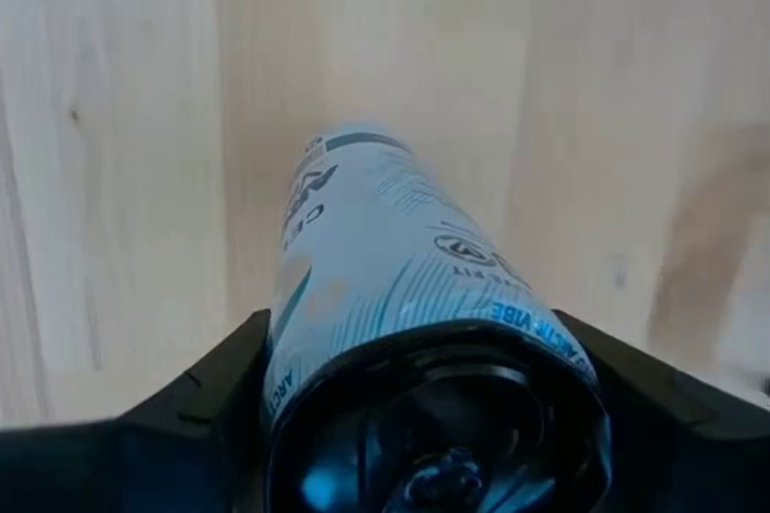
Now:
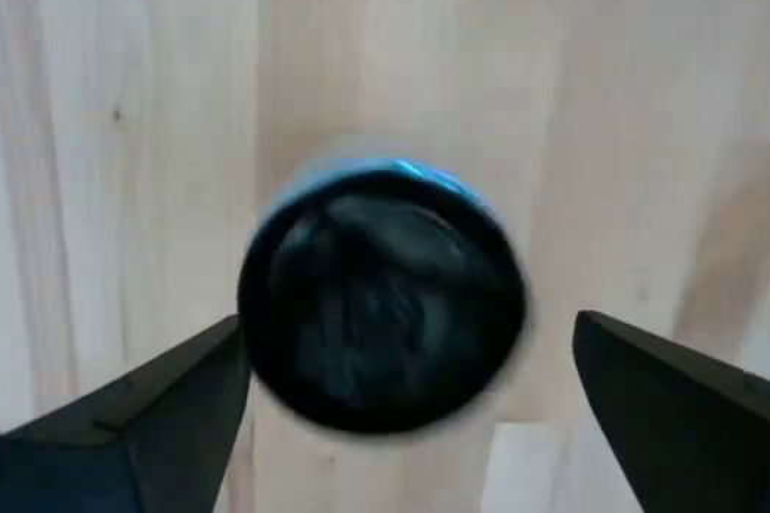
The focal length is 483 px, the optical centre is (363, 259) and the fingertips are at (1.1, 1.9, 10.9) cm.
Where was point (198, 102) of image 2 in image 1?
[158, 102]
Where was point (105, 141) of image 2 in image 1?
[63, 142]
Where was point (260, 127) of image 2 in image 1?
[225, 126]
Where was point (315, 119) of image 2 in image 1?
[282, 115]
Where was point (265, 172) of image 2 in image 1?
[233, 173]
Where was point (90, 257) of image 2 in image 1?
[54, 264]
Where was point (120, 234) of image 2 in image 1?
[84, 239]
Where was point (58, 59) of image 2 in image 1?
[9, 59]
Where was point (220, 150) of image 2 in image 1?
[185, 151]
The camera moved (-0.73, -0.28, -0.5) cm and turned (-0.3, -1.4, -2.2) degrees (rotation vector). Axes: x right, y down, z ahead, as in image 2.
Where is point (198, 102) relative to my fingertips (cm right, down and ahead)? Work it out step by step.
Same point in image 1: (158, 102)
Lens distortion: small
Corrected for the turn = (158, 102) rotated by (0.3, 1.4, 2.2) degrees = (178, 93)
Shift in x = 178 - 198 = -20 px
Pixels from centre = 178 - 363 = -185 px
Depth = (focal length * move right - pixels from centre * move ahead) / shift = (483 * (-0.73) - (-185) * (-0.5)) / (-20) = (-352.59 - 92.5) / (-20) = -445.09 / (-20) = 22.3 cm
Right of the camera = (x - centre x) * depth / focal length = (198 - 363) * 22.3 / 483 = -7.6 cm
Down from the camera = (y - centre y) * depth / focal length = (102 - 259) * 22.3 / 483 = -7.2 cm
Offset = (right, down, depth) - fingertips = (-7.6, -7.2, 22.3) - (1.1, 1.9, 10.9) = (-8.7, -9.1, 11.4) cm
Would the fingertips close on that exact spot? no
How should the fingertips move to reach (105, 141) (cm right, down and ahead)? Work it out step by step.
Same point in image 1: (63, 142)
Lens distortion: small
Corrected for the turn = (63, 142) rotated by (0.3, 1.4, 2.2) degrees = (83, 130)
Shift in x = 83 - 105 = -22 px
Pixels from centre = 83 - 363 = -280 px
Depth = (focal length * move right - pixels from centre * move ahead) / shift = (483 * (-0.73) - (-280) * (-0.5)) / (-22) = (-352.59 - 140) / (-22) = -492.59 / (-22) = 22.4 cm
Right of the camera = (x - centre x) * depth / focal length = (105 - 363) * 22.4 / 483 = -12.0 cm
Down from the camera = (y - centre y) * depth / focal length = (141 - 259) * 22.4 / 483 = -5.5 cm
Offset = (right, down, depth) - fingertips = (-12.0, -5.5, 22.4) - (1.1, 1.9, 10.9) = (-13.1, -7.4, 11.5) cm
Would the fingertips close on that exact spot? no
